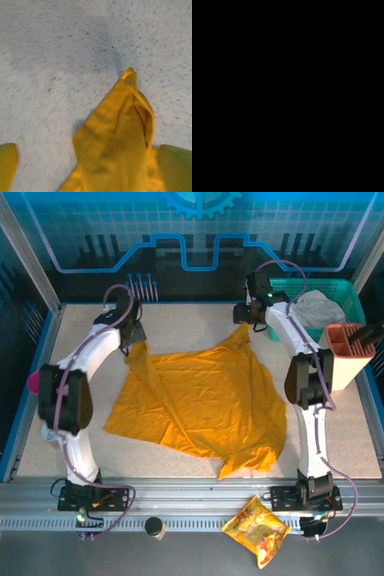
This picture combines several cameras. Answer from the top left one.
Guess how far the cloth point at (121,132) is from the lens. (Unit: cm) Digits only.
20.4

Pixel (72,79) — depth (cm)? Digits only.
22.7

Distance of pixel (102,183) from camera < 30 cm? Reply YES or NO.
YES

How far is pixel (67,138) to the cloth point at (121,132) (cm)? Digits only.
7.3

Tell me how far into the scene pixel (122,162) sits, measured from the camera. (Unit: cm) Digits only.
18.7

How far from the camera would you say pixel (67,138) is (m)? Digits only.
0.213

